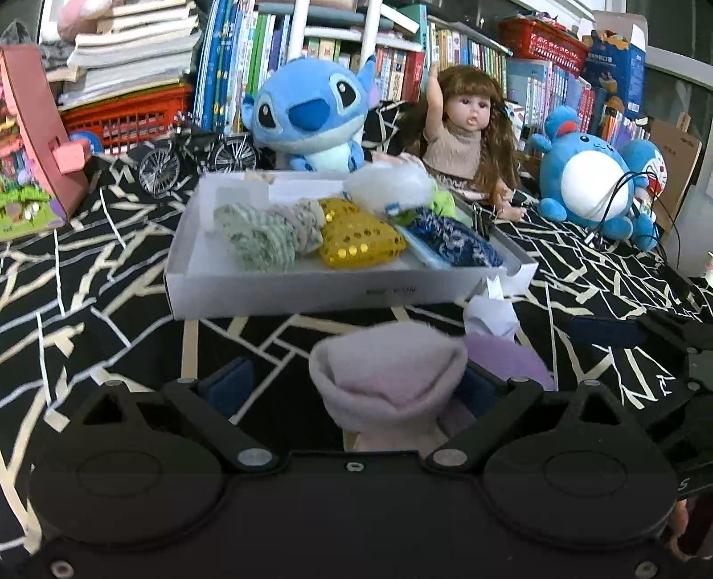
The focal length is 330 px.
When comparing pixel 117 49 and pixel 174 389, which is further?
pixel 117 49

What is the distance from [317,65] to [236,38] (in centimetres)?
15.1

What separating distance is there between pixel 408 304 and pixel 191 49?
1.392ft

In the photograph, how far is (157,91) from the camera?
0.333 meters

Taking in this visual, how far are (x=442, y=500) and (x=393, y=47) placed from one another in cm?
58.5

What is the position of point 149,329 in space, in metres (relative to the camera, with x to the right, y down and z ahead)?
(-0.133, 0.032, 0.184)

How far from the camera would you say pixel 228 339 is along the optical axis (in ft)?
0.634

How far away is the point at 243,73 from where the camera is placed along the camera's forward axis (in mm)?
398

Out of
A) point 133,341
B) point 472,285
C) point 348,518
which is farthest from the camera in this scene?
point 472,285

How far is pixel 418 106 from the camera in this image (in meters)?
0.462

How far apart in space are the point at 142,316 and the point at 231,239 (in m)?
0.085

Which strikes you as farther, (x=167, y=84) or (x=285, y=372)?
(x=167, y=84)

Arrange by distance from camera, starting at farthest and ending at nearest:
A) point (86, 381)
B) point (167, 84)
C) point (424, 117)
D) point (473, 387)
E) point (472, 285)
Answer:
1. point (424, 117)
2. point (167, 84)
3. point (472, 285)
4. point (86, 381)
5. point (473, 387)

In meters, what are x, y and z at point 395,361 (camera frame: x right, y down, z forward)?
(0.016, 0.032, 0.127)

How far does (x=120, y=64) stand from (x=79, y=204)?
200mm

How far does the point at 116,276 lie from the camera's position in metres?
0.218

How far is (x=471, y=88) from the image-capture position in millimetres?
393

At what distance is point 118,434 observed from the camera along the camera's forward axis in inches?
2.19

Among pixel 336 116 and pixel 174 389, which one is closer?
pixel 174 389

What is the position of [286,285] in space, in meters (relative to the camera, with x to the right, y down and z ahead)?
(-0.042, 0.003, 0.206)

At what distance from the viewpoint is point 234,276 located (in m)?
0.192

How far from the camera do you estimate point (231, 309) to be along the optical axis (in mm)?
205

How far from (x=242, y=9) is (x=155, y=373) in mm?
471
